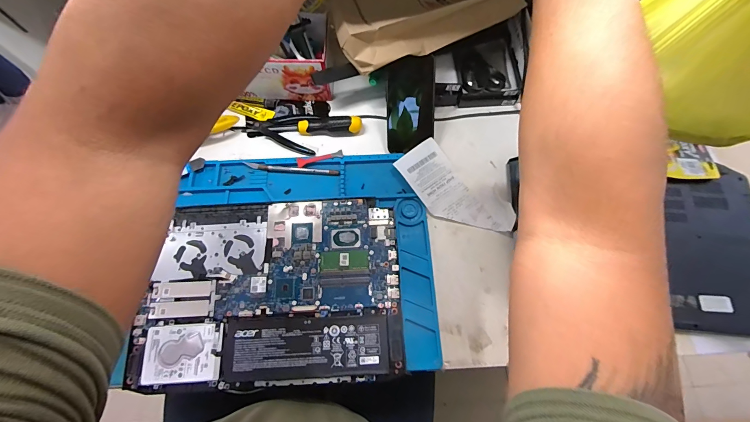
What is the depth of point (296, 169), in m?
0.516
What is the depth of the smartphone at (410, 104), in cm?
50.6
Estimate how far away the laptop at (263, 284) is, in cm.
44.6
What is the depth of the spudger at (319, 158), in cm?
52.1
